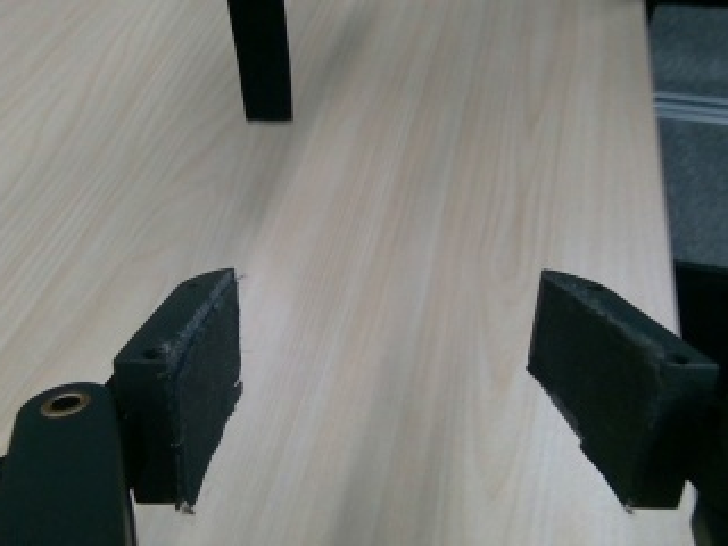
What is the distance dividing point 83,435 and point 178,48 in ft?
1.163

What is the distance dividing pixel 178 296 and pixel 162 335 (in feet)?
0.049

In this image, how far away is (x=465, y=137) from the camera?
0.285 meters

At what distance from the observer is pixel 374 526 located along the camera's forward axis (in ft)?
0.581

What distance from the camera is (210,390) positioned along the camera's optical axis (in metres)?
0.085

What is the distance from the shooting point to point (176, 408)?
0.071 m

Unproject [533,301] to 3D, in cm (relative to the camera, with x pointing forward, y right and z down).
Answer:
(22.5, 7.6, 1.3)

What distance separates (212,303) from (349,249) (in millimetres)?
159

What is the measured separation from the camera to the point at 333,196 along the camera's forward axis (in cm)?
26.4

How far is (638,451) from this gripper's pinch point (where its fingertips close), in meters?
0.057

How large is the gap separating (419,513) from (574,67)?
281mm

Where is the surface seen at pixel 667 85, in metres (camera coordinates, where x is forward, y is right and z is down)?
(1.325, 0.798, -0.494)

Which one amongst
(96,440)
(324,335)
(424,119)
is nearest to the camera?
(96,440)

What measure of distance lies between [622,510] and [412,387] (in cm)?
8.5

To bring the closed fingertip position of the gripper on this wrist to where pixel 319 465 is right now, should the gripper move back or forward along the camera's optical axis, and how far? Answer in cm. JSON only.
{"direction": "forward", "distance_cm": 7.5}

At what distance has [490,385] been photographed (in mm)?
205

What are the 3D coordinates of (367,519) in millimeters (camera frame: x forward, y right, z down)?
(178, 1, 89)

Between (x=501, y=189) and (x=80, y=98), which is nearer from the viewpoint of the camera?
(x=501, y=189)

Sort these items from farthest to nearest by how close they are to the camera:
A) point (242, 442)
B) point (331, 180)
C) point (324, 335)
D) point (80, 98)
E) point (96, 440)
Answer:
point (80, 98), point (331, 180), point (324, 335), point (242, 442), point (96, 440)

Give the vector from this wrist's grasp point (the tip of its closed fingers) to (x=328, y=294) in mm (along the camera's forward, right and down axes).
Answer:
(117, -22, 3)

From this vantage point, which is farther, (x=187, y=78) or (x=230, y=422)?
(x=187, y=78)

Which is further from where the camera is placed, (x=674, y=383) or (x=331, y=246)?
(x=331, y=246)

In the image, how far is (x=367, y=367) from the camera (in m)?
0.210

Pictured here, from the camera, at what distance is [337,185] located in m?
0.268

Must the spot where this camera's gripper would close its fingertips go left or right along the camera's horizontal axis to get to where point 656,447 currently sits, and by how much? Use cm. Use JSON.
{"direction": "right", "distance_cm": 3.7}

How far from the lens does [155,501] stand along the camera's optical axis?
0.245ft

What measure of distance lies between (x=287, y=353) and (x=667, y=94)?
145.2 centimetres
